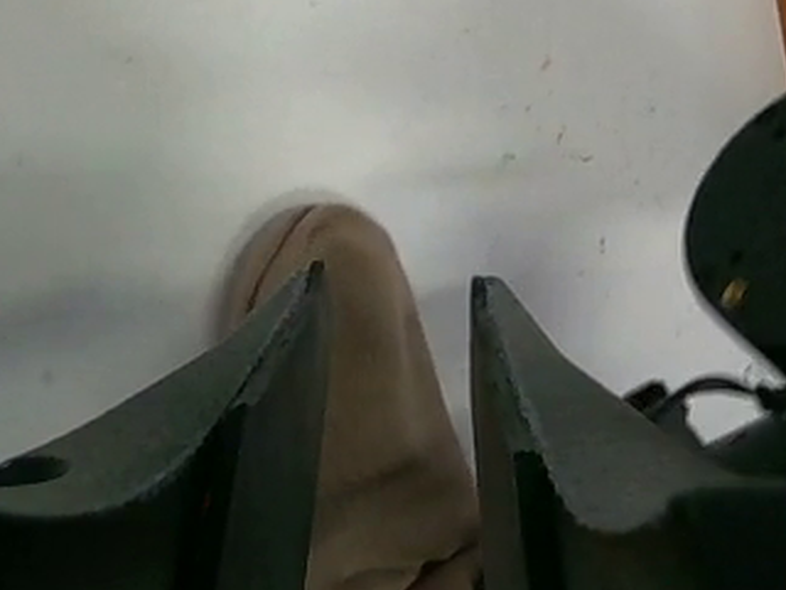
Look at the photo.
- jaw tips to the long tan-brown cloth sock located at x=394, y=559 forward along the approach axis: 1.4 centimeters
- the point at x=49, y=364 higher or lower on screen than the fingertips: lower
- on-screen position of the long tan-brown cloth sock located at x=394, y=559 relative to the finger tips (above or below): below
